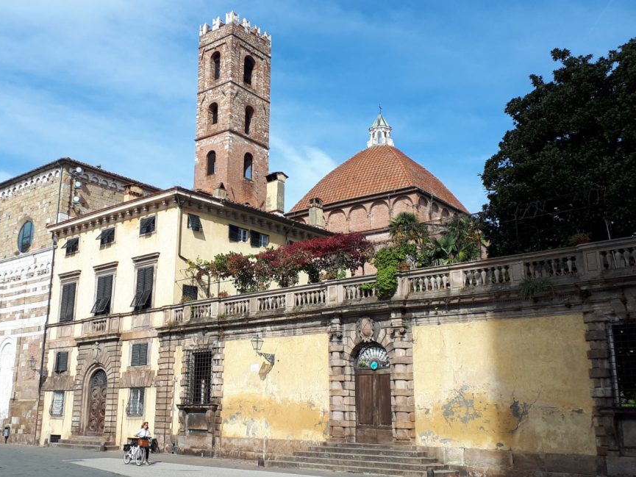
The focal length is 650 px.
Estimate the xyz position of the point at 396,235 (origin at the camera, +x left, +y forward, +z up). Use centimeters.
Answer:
(-356, 2974, 13)

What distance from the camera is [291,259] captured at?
26.3 meters

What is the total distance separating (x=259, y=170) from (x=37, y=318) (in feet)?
57.1

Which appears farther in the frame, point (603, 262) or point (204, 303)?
point (204, 303)

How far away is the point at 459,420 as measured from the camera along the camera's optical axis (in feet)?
60.9

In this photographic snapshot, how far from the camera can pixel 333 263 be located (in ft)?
89.1

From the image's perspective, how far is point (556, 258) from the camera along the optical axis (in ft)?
58.8

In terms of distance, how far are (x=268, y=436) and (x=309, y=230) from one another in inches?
551

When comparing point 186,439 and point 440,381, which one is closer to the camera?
point 440,381

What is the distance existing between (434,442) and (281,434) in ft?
18.7

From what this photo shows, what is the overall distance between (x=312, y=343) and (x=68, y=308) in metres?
15.9

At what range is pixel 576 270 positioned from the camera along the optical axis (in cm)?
1768

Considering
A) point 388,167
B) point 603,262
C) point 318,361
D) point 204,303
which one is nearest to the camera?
point 603,262

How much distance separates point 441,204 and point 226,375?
87.8 ft

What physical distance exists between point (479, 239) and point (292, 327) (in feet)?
26.0

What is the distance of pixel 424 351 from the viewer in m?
19.8

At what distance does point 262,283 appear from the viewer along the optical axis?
2726 centimetres

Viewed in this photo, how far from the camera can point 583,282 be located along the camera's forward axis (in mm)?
17115

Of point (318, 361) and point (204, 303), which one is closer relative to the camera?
point (318, 361)

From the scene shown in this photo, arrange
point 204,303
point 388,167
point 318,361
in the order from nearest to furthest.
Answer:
point 318,361 < point 204,303 < point 388,167

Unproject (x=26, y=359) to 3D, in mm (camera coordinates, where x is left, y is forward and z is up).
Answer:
(15090, 33295, -6251)

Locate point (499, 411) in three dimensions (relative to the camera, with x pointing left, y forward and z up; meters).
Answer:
(-4.93, 17.92, -4.70)

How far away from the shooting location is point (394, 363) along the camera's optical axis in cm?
2008
